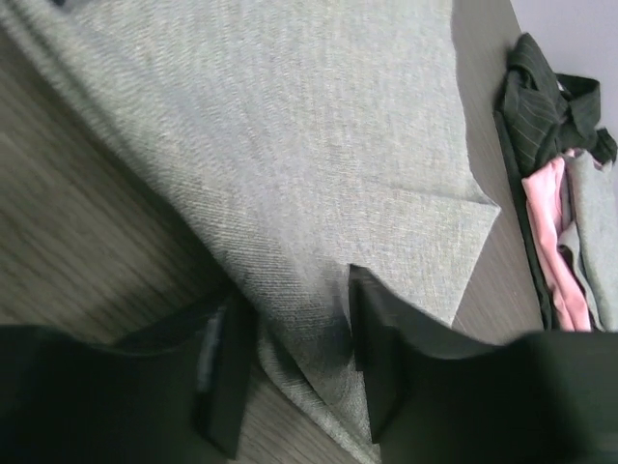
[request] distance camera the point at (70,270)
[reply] 111 mm.
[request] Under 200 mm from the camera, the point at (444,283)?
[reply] Nope.
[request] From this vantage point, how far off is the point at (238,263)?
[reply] 131 mm.
